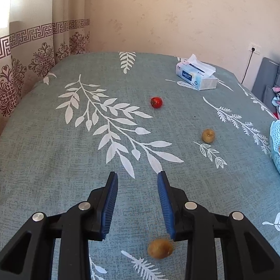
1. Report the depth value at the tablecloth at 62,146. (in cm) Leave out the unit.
24.3
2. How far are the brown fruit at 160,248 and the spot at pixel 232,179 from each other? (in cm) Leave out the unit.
17.8
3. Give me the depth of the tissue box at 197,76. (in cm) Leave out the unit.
43.2
